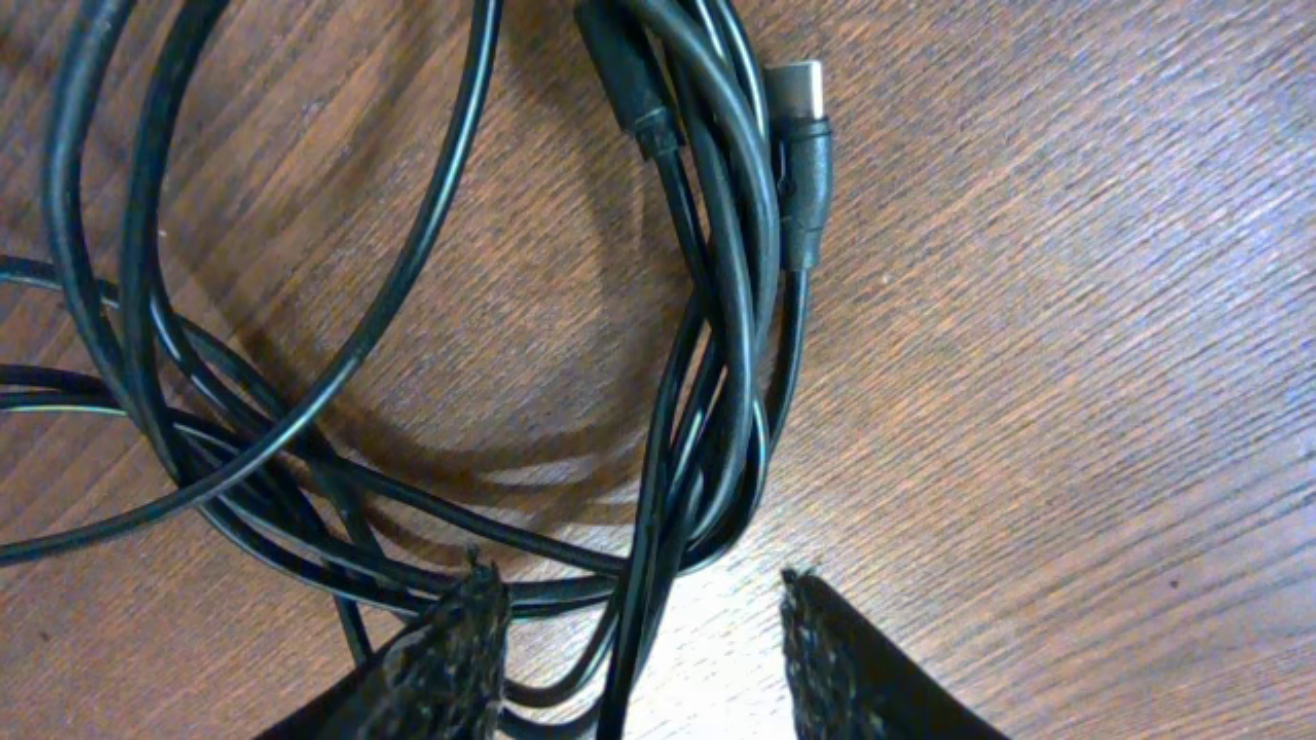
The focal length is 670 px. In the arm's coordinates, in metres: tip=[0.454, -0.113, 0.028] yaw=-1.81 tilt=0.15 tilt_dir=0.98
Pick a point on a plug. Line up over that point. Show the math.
Plug: at (792, 81)
Going straight down, the gripper lands at: (652, 607)
Gap right in the picture ≈ 0.014 m
Gap up in the picture ≈ 0.069 m
Picture right, in the arm's axes = (cos(yaw), sin(yaw)) = (cos(-1.81), sin(-1.81)) = (-0.237, -0.972)
Picture up, in the arm's axes = (-sin(yaw), cos(yaw)) = (0.972, -0.237)
Move = gap right · picture right + gap up · picture up = 0.014 · (-0.237, -0.972) + 0.069 · (0.972, -0.237) = (0.064, -0.030) m
New position = tip + move = (0.454, -0.113) + (0.064, -0.030) = (0.518, -0.143) m
Distance to move = √(0.064² + (-0.030)²) = 0.071 m
Lined up to begin with (within 0.02 m)? 0.071 ≥ 0.02, so no
